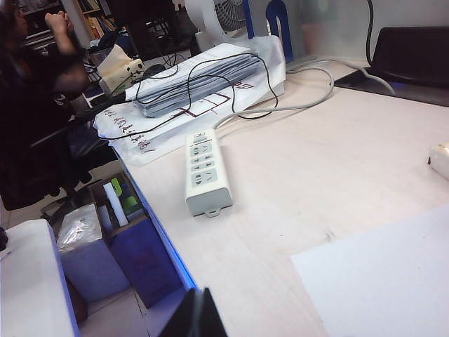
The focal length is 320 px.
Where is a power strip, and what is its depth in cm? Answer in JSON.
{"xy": [205, 172], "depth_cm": 43.1}
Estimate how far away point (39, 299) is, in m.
0.359
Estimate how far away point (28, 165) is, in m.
1.371
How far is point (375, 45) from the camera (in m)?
0.712
